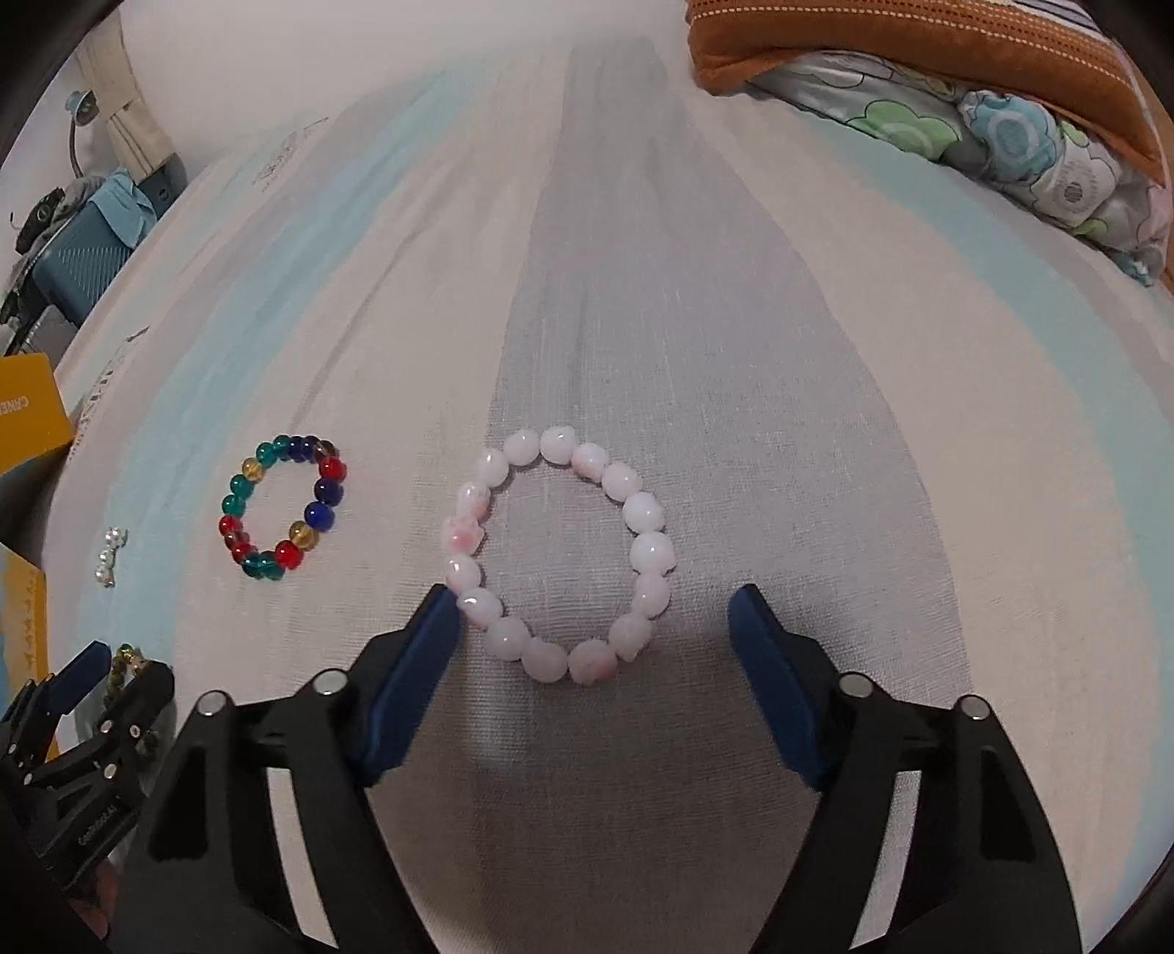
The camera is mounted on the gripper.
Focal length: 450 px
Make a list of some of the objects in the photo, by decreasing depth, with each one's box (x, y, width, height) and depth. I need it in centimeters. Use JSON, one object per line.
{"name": "colorful bead bracelet", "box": [218, 434, 129, 146], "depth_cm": 13.7}
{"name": "white bead bracelet", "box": [441, 426, 235, 259], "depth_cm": 11.9}

